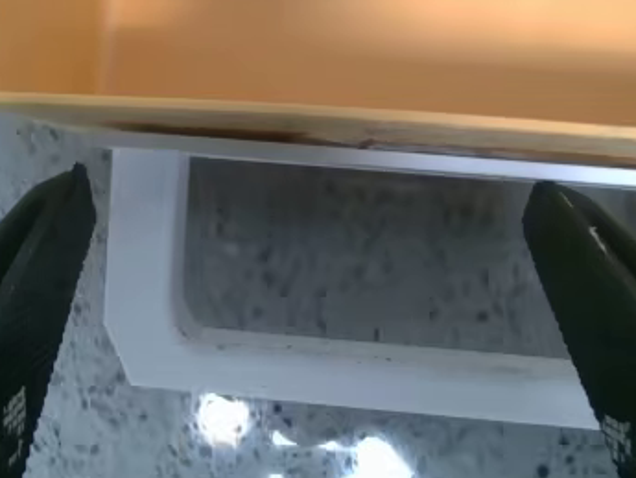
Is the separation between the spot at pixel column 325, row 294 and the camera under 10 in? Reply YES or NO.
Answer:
YES
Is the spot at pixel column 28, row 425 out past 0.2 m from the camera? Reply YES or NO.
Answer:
NO
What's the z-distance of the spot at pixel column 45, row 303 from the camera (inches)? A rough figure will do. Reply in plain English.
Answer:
The estimated depth of the spot at pixel column 45, row 303 from the camera is 4 in.
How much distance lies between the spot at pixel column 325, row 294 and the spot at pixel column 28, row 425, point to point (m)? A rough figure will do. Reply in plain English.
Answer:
The estimated distance from the spot at pixel column 28, row 425 to the spot at pixel column 325, row 294 is 0.10 m.
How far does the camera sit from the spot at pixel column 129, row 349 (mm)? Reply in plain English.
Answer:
Measured from the camera, the spot at pixel column 129, row 349 is 157 mm away.
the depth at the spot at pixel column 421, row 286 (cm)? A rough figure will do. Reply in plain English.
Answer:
Along the camera's viewing axis, the spot at pixel column 421, row 286 is 17 cm out.
